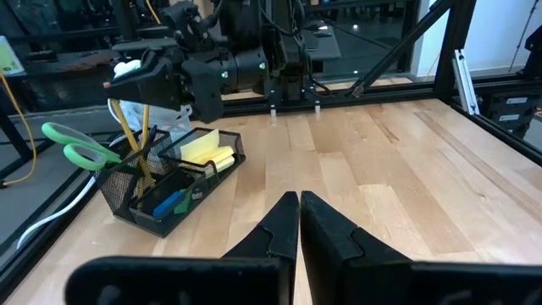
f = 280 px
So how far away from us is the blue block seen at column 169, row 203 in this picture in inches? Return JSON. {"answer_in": 14.5}
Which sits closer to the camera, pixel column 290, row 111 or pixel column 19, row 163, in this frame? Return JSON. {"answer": "pixel column 290, row 111"}
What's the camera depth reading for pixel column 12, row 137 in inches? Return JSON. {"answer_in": 88.2}
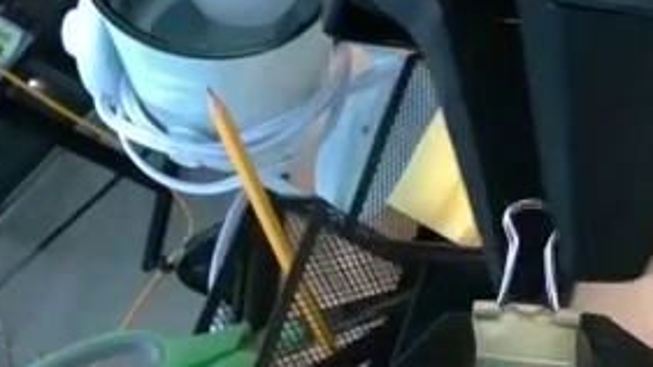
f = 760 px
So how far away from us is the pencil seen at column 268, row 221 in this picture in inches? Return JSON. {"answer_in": 12.4}
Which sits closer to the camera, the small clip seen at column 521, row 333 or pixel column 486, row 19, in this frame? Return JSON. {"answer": "small clip seen at column 521, row 333"}
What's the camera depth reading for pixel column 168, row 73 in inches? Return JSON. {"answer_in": 14.0}
